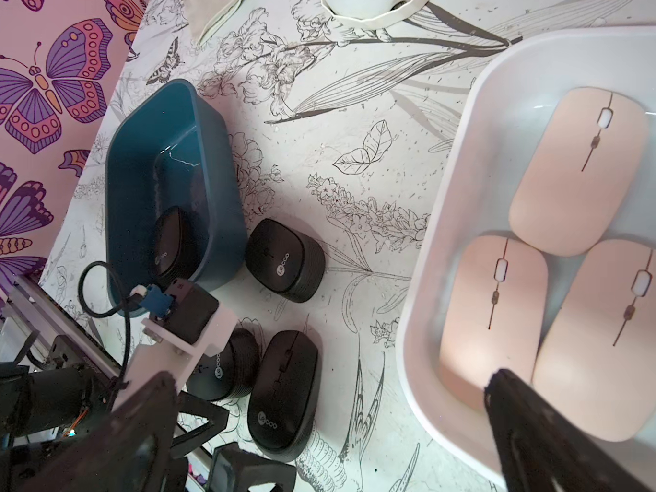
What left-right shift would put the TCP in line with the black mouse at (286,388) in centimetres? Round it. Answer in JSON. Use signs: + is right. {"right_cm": -4}
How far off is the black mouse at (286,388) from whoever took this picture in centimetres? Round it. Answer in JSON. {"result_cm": 27}
